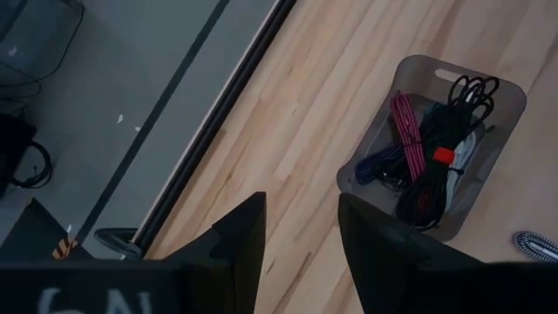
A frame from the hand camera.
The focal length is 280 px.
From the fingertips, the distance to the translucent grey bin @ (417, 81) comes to 337 millimeters.
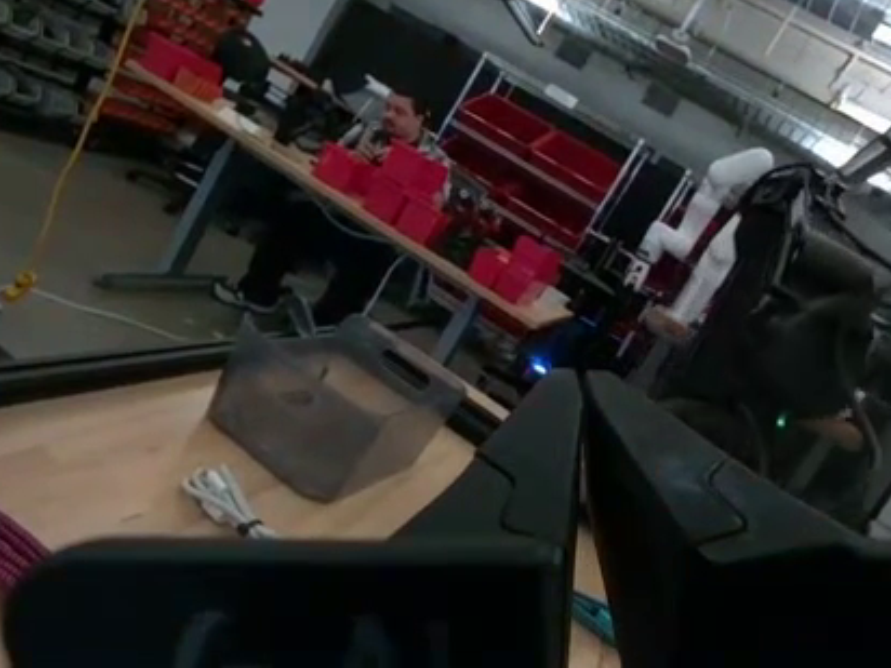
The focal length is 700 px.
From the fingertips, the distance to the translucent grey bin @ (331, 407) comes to 421 millimeters.
